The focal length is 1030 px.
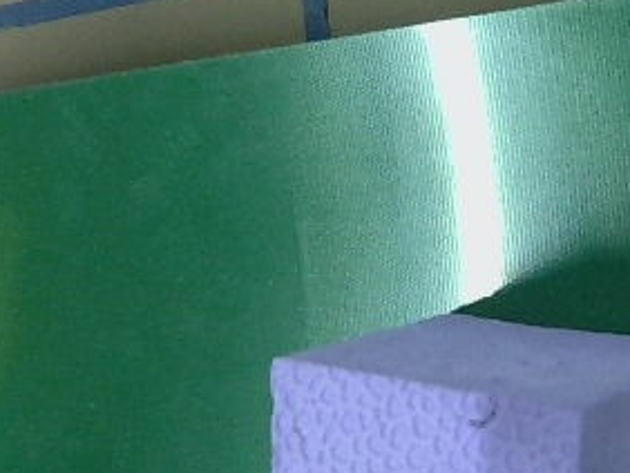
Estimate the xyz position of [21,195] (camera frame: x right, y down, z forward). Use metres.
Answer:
(-0.085, -0.013, 0.317)

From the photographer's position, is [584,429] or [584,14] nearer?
[584,429]

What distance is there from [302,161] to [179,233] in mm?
46

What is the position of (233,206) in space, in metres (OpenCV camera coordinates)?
(-0.020, -0.008, 0.266)

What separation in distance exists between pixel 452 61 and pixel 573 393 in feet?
0.285

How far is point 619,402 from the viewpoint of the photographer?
16.5cm

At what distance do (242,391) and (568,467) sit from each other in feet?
0.417

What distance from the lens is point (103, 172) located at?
294mm

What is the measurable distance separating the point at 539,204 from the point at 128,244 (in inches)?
4.88

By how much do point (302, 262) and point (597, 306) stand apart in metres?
0.077

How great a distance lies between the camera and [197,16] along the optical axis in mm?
365

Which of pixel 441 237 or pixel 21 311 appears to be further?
pixel 21 311

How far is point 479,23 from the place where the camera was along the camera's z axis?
0.712 feet

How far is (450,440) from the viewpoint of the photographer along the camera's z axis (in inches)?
6.64

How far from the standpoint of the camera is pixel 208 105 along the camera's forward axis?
0.267 m

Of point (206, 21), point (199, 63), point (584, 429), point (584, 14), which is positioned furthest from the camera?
point (206, 21)

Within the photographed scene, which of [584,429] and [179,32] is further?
[179,32]

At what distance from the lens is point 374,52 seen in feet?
0.769

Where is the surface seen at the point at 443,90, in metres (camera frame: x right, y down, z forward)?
(0.028, -0.032, 0.224)

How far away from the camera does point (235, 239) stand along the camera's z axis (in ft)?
0.875

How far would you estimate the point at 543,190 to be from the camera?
212mm

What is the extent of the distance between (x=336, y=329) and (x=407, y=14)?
11.1 centimetres

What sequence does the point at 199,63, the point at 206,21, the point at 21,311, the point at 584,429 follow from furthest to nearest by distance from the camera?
the point at 206,21 > the point at 21,311 > the point at 199,63 > the point at 584,429
